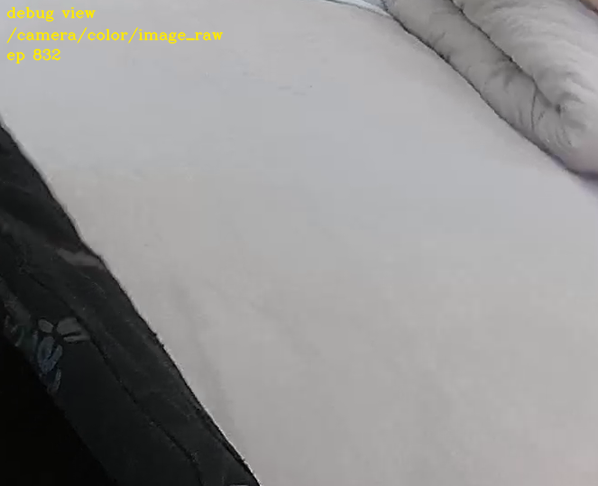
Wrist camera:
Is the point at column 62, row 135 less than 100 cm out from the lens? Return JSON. {"value": true}
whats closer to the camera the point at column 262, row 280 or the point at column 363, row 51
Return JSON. {"value": "point at column 262, row 280"}
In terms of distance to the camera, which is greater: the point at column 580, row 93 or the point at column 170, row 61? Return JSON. {"value": "point at column 580, row 93"}
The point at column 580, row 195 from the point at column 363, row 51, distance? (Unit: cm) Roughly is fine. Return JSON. {"value_cm": 37}
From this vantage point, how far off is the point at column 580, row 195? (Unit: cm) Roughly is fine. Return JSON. {"value_cm": 72}
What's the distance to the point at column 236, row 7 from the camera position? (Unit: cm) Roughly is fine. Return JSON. {"value_cm": 78}
